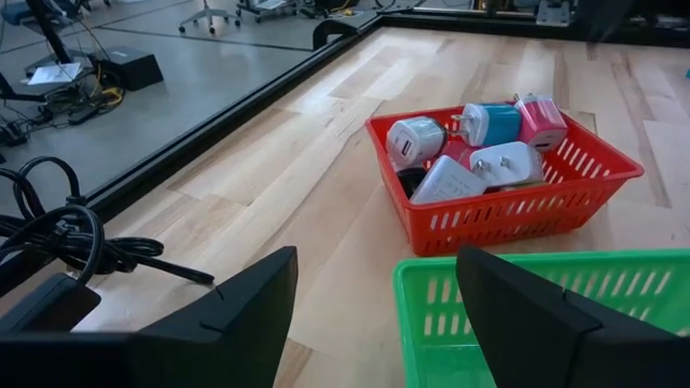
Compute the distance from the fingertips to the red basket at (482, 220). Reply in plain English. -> The gap between the jaw tips and the red basket at (482, 220) is about 13.0 centimeters.
